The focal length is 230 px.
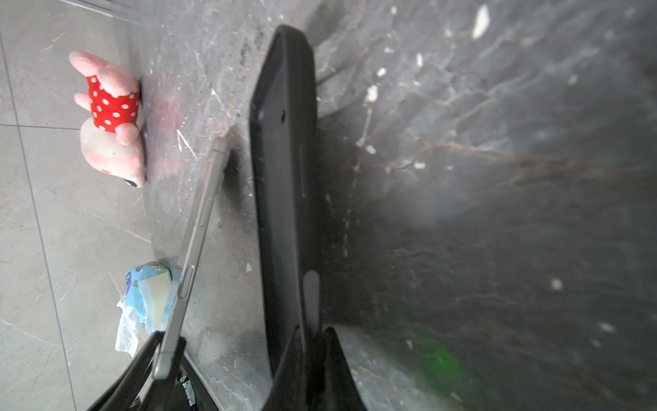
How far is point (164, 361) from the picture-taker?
0.151m

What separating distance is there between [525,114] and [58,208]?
0.760 meters

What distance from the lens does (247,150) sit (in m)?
0.165

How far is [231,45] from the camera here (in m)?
0.161

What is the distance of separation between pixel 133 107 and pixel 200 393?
443 millimetres

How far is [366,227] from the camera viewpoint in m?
0.102

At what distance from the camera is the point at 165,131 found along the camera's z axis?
0.315m

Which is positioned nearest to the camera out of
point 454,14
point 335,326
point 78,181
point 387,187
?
point 454,14

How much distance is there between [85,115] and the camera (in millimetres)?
532

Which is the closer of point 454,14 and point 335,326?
point 454,14

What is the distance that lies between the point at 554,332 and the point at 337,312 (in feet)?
0.272

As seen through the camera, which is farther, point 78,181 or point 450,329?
point 78,181

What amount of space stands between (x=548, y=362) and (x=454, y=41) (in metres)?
0.090

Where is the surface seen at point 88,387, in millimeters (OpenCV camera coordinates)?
(-514, 381, 517)

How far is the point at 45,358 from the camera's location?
18.78 inches

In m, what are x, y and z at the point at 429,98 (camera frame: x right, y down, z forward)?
(0.038, -0.033, 0.076)

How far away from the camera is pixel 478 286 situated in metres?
0.074
